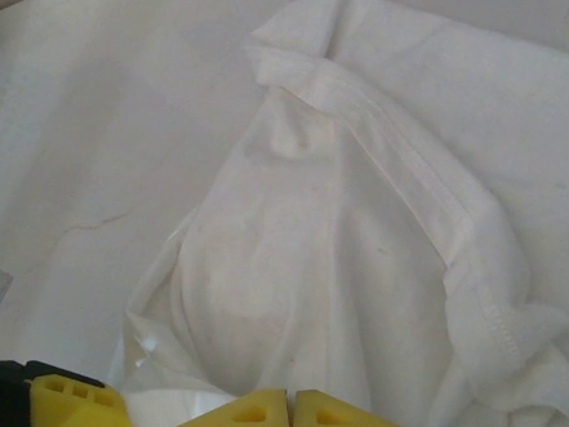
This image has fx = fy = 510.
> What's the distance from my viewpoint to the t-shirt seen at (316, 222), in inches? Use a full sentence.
The estimated depth of the t-shirt seen at (316, 222) from the camera is 9.2in.
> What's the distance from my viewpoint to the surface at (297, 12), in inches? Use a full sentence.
The estimated depth of the surface at (297, 12) from the camera is 13.4in.
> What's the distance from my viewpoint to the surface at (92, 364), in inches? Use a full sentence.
The estimated depth of the surface at (92, 364) from the camera is 13.4in.
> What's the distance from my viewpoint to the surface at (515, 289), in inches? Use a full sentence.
The estimated depth of the surface at (515, 289) from the camera is 8.5in.
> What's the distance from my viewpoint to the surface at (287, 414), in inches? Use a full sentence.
The estimated depth of the surface at (287, 414) from the camera is 3.1in.
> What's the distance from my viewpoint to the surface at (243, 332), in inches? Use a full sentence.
The estimated depth of the surface at (243, 332) from the camera is 9.4in.
